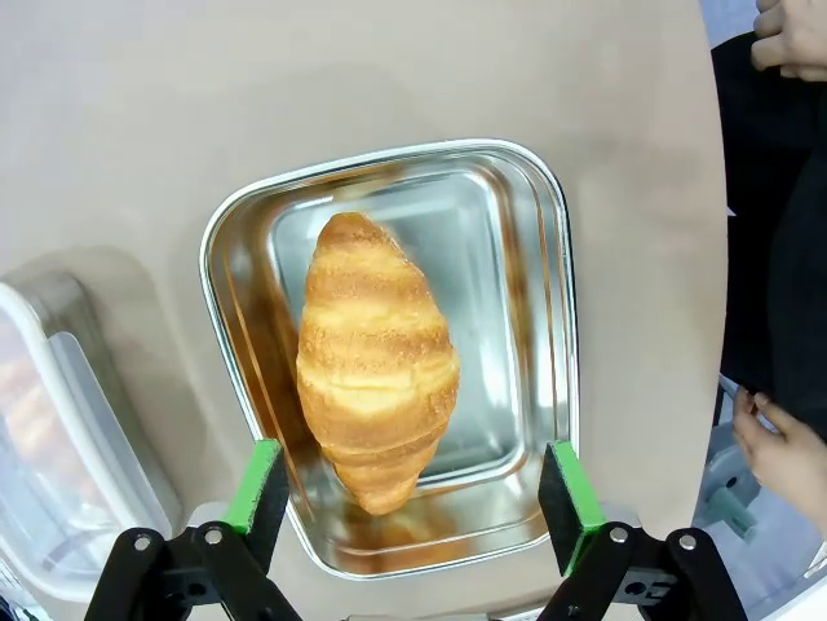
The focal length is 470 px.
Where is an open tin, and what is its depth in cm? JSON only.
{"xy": [486, 285], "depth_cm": 21.4}
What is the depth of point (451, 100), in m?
0.189
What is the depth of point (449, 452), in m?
0.244
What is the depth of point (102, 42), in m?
0.161
